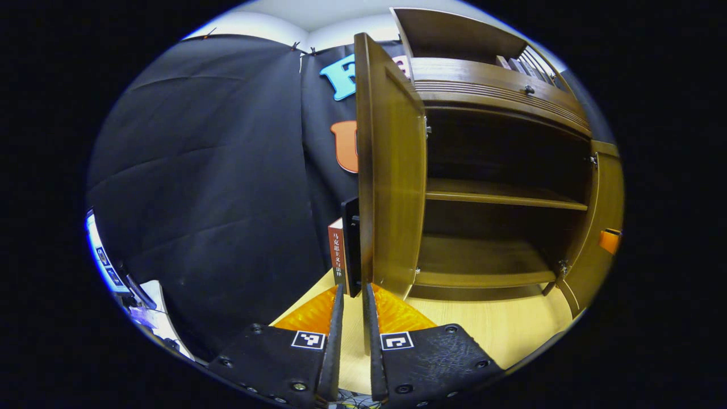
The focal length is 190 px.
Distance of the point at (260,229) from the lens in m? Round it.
0.71 m
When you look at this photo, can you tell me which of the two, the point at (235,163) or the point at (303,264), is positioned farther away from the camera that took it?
the point at (303,264)
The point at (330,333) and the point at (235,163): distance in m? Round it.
0.77 m
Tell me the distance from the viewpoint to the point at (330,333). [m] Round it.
0.07 m
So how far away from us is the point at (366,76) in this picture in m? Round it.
0.11 m
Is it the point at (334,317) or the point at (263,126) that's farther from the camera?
the point at (263,126)
